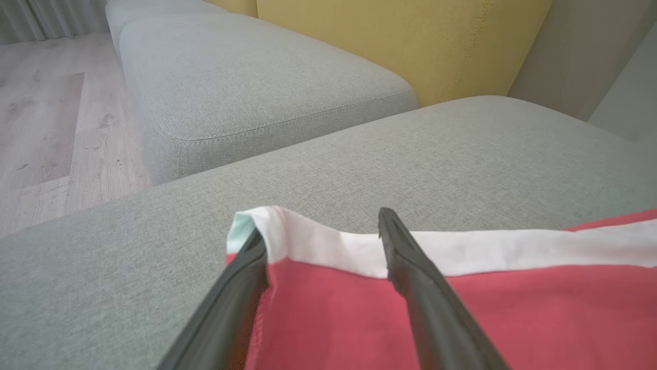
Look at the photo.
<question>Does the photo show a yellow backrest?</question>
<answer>yes</answer>
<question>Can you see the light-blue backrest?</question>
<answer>no</answer>
